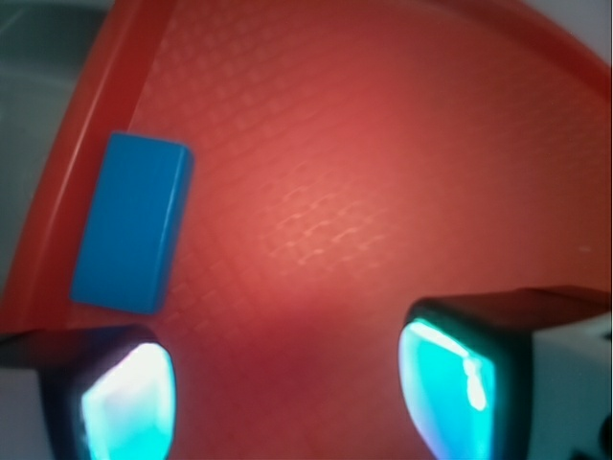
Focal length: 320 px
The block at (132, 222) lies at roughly 102 mm from the camera.
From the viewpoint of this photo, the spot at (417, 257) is 129 mm away.
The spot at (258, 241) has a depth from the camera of 120 mm.
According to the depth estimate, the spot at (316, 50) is 132 mm from the camera.
